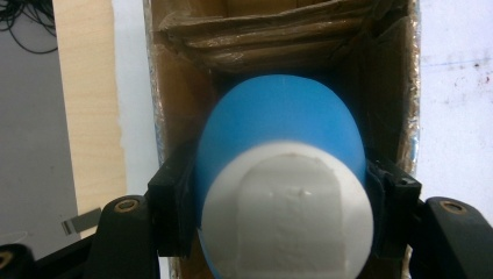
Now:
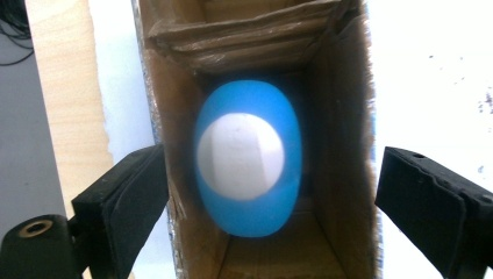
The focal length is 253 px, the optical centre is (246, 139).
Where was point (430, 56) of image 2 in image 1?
[476, 64]
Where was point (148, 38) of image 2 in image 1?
[157, 32]
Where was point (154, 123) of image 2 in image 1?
[158, 128]
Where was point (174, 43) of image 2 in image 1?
[188, 38]
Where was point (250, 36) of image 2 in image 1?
[273, 35]
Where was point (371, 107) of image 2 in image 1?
[412, 127]
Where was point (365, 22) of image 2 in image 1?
[414, 24]
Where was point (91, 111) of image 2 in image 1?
[107, 103]
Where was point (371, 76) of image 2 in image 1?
[416, 90]
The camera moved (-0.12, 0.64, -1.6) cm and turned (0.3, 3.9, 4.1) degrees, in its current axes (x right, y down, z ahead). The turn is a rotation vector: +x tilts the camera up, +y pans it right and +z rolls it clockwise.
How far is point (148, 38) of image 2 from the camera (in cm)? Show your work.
Match in image 1: (157, 32)
Lens distortion: small
With the camera's turn undone = (157, 32) rotated by (-0.3, -3.9, -4.1) degrees = (130, 38)
Shift in x = 130 - 148 = -18 px
Pixels from centre = 130 - 246 = -116 px
Depth = (focal length * move right - pixels from centre * move ahead) / shift = (253 * (-0.12) - (-116) * (-1.6)) / (-18) = (-30.36 - 185.6) / (-18) = -215.96 / (-18) = 12.0 cm
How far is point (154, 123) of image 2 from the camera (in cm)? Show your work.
Match in image 1: (158, 128)
Lens distortion: small
With the camera's turn undone = (158, 128) rotated by (-0.3, -3.9, -4.1) degrees = (138, 136)
Shift in x = 138 - 154 = -16 px
Pixels from centre = 138 - 246 = -108 px
Depth = (focal length * move right - pixels from centre * move ahead) / shift = (253 * (-0.12) - (-108) * (-1.6)) / (-16) = (-30.36 - 172.8) / (-16) = -203.16 / (-16) = 12.7 cm
